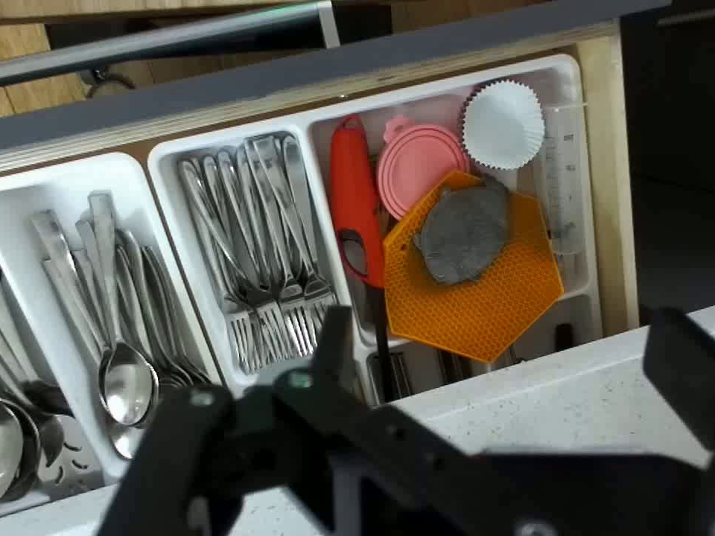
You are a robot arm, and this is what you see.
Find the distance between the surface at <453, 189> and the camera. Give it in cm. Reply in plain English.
The z-distance from the camera to the surface at <453, 189> is 49.4 cm.

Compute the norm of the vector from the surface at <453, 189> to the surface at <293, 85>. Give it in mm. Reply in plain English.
Between the surface at <453, 189> and the surface at <293, 85>, the distance is 190 mm.

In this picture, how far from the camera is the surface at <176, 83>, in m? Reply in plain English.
Along the camera's viewing axis, the surface at <176, 83> is 0.357 m out.

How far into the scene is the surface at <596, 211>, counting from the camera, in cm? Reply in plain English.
From the lens, the surface at <596, 211> is about 48.5 cm away.

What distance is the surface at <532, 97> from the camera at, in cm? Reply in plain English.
The camera is separated from the surface at <532, 97> by 45.5 cm.

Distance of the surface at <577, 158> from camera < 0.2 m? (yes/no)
no

